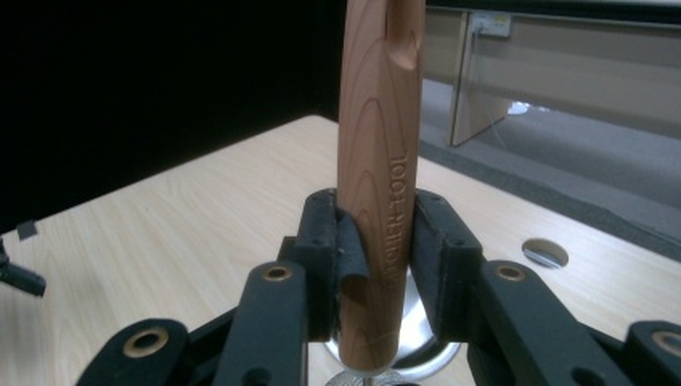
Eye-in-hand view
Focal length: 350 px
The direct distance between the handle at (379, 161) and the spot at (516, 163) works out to 1.801 metres.
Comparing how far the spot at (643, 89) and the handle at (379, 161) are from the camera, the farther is the spot at (643, 89).
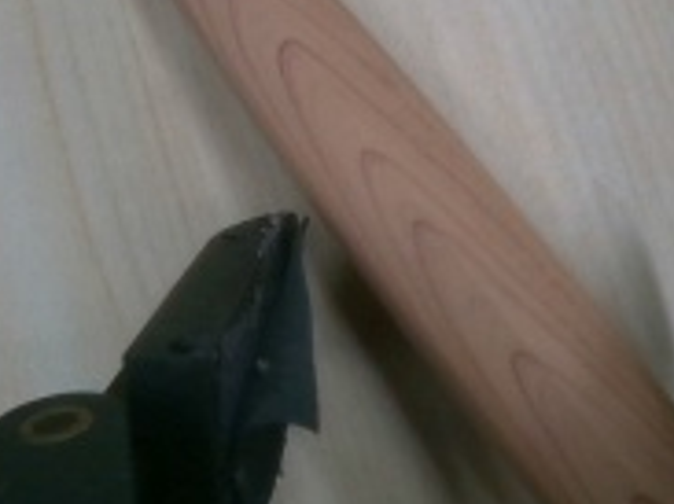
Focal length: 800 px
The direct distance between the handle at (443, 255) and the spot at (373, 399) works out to 0.033 metres.
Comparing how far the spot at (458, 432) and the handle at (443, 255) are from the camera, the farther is the spot at (458, 432).
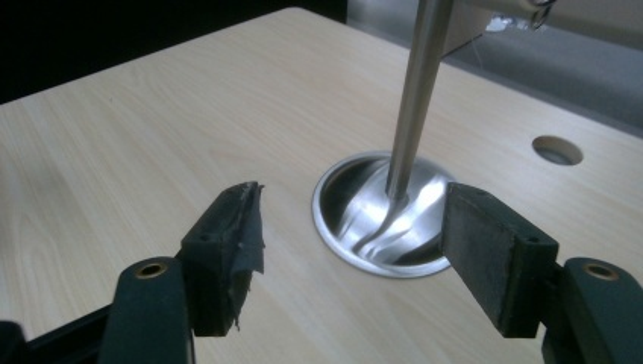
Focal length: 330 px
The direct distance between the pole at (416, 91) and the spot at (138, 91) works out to 0.396 metres.
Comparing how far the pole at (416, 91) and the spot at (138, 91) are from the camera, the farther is the spot at (138, 91).
